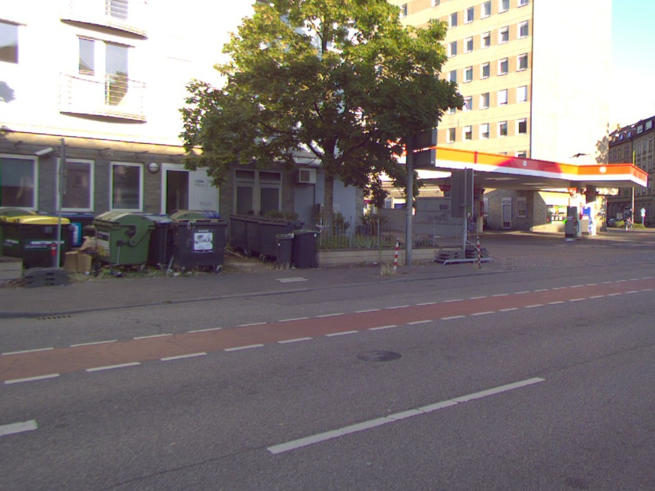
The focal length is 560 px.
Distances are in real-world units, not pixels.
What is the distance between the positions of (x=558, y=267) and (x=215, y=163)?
11.2 m

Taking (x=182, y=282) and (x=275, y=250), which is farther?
(x=275, y=250)

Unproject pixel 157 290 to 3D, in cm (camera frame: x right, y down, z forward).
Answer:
(-347, 89, 1238)

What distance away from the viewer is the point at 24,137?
1820 centimetres

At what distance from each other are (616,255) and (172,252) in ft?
55.6

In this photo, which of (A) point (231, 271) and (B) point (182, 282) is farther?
(A) point (231, 271)

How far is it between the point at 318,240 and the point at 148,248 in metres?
4.58

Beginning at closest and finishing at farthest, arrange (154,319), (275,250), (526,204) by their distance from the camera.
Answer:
(154,319) → (275,250) → (526,204)

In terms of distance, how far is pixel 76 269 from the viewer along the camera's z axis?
14725 mm

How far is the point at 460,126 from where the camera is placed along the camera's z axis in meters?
52.9

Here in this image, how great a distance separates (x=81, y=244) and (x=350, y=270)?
6732mm

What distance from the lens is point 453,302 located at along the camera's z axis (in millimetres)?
10265

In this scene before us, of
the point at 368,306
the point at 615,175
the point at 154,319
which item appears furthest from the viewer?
the point at 615,175

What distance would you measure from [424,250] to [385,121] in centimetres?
535

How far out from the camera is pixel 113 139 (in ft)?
64.2

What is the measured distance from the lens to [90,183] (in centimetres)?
1932

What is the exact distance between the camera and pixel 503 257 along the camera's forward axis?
19.7 metres

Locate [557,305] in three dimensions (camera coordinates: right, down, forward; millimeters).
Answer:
(4102, 1046, 9668)

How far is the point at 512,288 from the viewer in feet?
39.9

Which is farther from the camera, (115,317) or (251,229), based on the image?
(251,229)

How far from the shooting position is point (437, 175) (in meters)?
34.0

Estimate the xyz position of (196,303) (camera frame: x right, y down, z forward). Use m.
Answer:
(-2.37, 1.03, 10.94)

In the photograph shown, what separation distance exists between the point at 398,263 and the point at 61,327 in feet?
34.4
